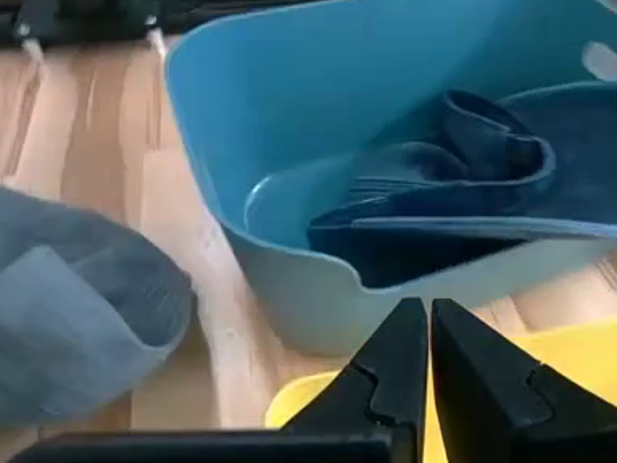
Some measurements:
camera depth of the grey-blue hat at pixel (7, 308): 21.7 cm
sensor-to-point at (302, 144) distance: 37.8 cm
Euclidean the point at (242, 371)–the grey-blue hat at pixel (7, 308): 12.0 cm
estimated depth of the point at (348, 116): 37.5 cm
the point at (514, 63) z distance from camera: 36.5 cm
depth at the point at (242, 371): 29.4 cm
